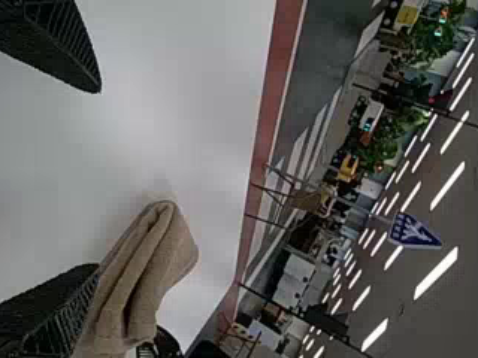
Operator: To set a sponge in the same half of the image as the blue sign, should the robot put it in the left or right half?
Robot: right
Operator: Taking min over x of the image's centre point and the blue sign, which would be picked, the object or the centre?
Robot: the centre
